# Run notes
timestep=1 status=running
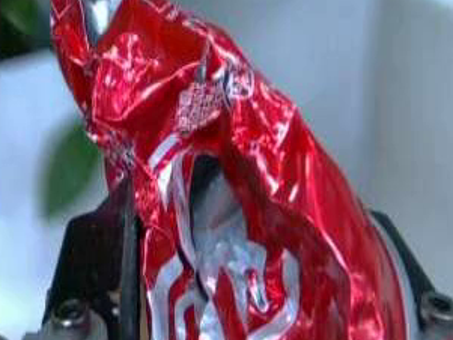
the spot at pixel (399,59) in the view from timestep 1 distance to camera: 0.36m.
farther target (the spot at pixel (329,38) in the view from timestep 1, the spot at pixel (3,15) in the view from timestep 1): The spot at pixel (329,38) in the view from timestep 1.
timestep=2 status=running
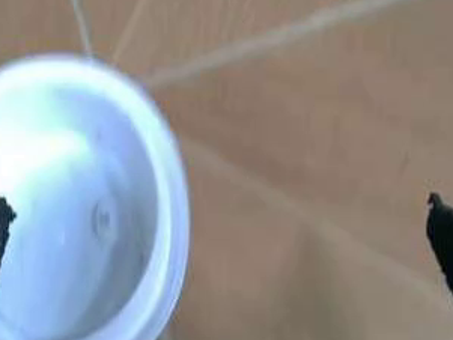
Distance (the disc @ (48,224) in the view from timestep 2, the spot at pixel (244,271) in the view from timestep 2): 0.08m.
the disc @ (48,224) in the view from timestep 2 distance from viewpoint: 0.18m.
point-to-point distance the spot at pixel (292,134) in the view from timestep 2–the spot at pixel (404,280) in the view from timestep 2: 0.07m.
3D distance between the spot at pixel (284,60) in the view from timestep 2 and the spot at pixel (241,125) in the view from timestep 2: 0.03m.
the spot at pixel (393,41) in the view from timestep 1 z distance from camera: 0.36m.
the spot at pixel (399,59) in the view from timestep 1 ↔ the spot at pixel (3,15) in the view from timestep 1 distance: 0.38m.
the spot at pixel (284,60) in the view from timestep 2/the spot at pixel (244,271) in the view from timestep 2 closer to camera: The spot at pixel (244,271) in the view from timestep 2.
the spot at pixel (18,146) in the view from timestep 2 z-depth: 0.18m.
